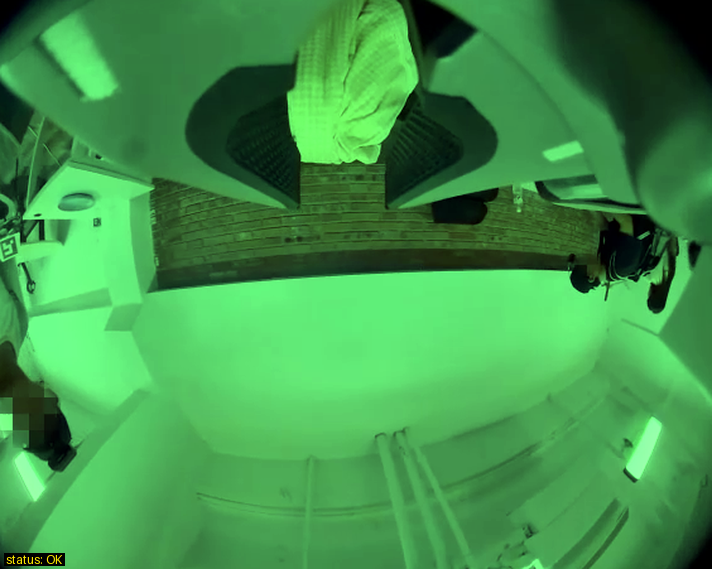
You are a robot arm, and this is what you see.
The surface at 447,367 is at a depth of 132 cm.
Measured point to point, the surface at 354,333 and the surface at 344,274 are 38 cm apart.
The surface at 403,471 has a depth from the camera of 116 cm.
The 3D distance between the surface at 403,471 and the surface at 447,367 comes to 98 cm.
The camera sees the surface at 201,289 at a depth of 101 cm.
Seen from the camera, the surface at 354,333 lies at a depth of 118 cm.
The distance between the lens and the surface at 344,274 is 113 cm.
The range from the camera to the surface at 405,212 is 120 cm.
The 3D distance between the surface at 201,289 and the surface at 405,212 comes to 142 cm.
